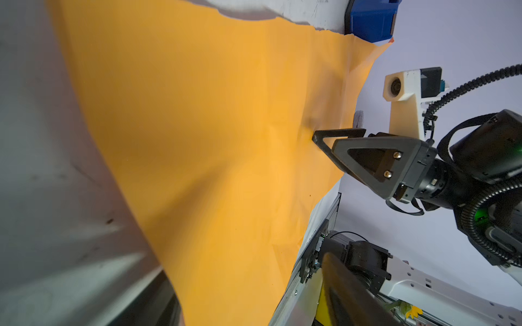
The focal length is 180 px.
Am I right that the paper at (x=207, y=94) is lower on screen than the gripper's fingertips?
No.

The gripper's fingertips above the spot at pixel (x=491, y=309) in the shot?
Yes.

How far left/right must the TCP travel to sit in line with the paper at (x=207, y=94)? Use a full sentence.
The side-to-side move that centers the gripper on the paper at (x=207, y=94) is 0.023 meters left.

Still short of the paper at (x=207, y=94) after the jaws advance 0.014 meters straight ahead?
Yes.

